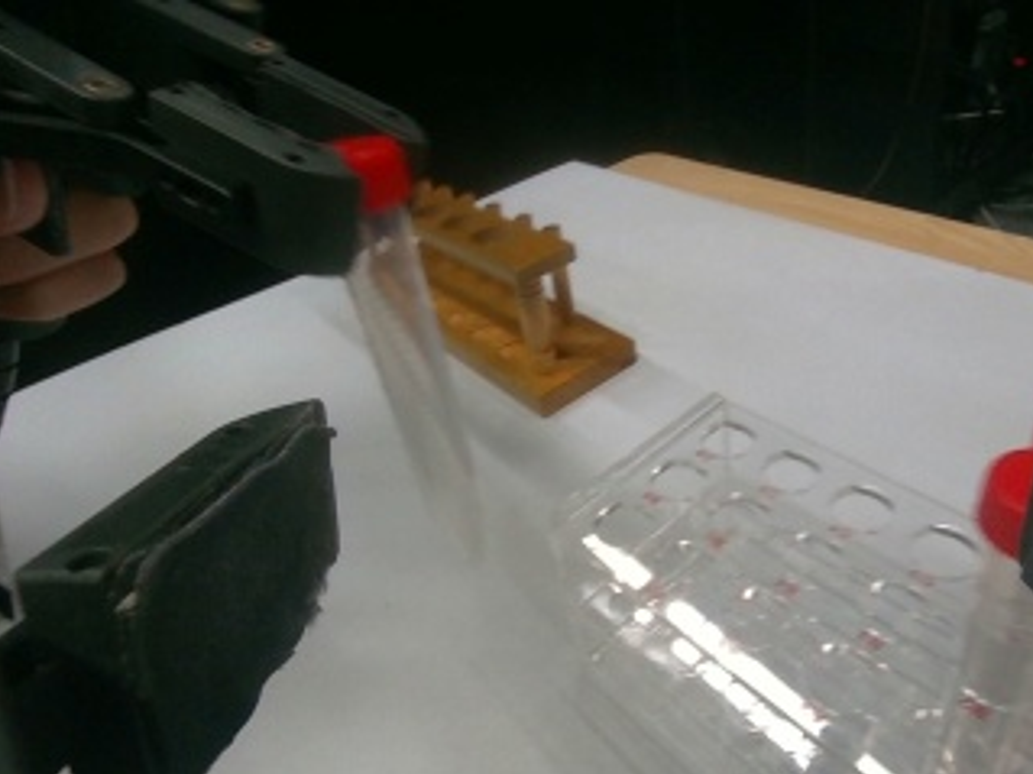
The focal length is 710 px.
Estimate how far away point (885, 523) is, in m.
0.194
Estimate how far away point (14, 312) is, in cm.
18.5
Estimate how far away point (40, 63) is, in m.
0.121
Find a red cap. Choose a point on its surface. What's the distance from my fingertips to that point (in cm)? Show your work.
Where the fingertips would meet: pixel (660, 429), depth: about 11.2 cm
Red cap: pixel (374, 153), depth: about 13.5 cm
Ahead = object depth - fingertip depth = 13.5 - 11.2 = 2.3 cm
Right of the fingertips: about -5.3 cm
Down from the fingertips: about -5.2 cm
Straight-line distance = sqrt(ahead^2 + right^2 + down^2) = sqrt(2.3^2 + (-5.3)^2 + (-5.2)^2) = 7.8 cm
